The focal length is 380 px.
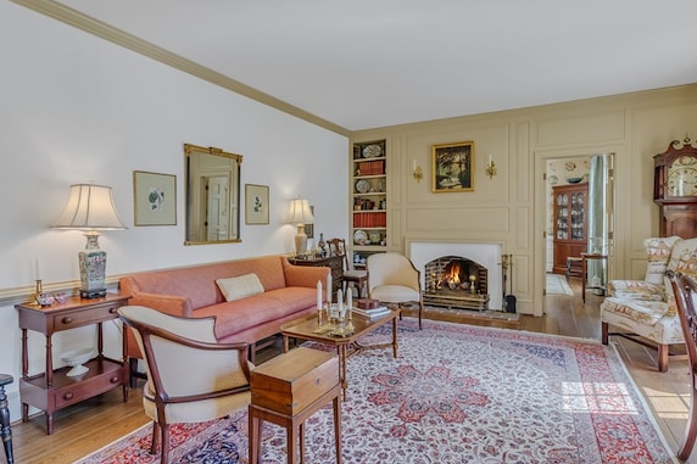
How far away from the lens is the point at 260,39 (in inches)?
131

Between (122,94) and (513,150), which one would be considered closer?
(122,94)

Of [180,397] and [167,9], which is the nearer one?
[180,397]

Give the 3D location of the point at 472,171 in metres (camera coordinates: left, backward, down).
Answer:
(-1.84, -5.69, -0.90)

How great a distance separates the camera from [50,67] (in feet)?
9.19

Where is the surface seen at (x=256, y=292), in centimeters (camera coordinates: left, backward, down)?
(98, -409, 65)

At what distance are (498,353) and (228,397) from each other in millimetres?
2754

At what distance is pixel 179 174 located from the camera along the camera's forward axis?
12.4ft

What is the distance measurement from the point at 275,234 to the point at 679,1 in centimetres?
435

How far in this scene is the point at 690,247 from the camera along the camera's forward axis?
3.89 meters

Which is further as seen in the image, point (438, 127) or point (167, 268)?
point (438, 127)

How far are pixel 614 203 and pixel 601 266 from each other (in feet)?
9.35

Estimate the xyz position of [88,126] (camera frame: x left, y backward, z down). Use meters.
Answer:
(2.03, -3.02, -0.82)

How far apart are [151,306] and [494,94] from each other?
4394 millimetres

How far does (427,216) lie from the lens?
6059 millimetres

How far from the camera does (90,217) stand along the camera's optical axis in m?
2.73

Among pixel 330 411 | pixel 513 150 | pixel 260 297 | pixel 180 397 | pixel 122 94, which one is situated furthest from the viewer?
pixel 513 150

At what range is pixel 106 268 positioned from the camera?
311 centimetres

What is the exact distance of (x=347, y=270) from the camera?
6272 millimetres

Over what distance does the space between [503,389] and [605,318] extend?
5.81 feet

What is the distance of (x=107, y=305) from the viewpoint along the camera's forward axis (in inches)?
108

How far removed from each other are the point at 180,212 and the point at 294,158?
194cm

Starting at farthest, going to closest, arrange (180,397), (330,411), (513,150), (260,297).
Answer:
(513,150) → (260,297) → (330,411) → (180,397)
